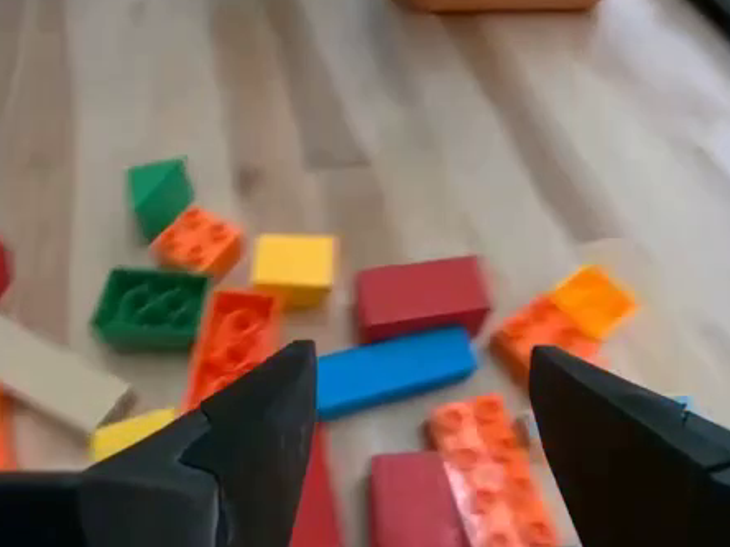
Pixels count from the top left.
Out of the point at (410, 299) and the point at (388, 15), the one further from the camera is the point at (388, 15).
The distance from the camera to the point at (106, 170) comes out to 12 in.
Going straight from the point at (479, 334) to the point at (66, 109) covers 11 in.
